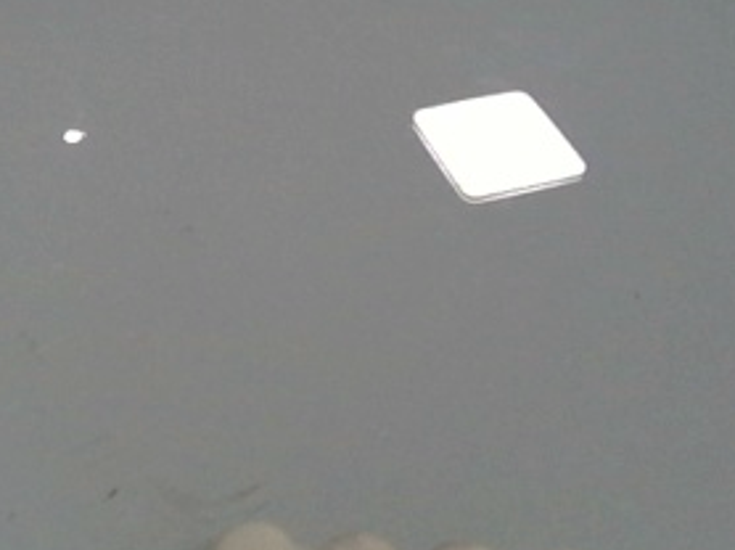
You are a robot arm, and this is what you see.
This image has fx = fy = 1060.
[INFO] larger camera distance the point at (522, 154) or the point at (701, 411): point at (522, 154)
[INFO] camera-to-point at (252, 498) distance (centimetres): 36.6
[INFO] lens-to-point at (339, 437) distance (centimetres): 38.8
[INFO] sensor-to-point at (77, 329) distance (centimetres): 41.6
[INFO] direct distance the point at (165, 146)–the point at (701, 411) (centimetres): 26.9
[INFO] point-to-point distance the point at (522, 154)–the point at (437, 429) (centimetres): 17.8
